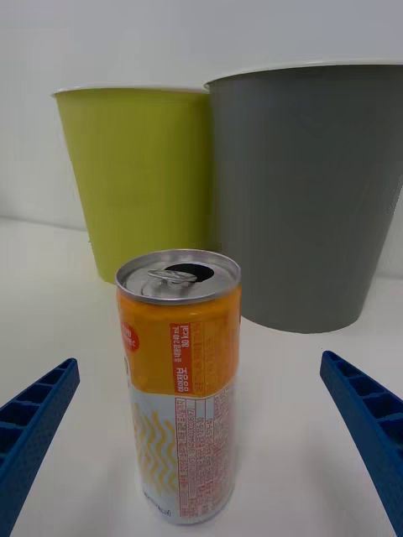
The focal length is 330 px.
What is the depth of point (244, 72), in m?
0.244
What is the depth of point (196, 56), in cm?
43.8
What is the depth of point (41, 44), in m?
0.530
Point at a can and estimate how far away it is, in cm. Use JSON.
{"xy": [181, 385], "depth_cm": 12.8}
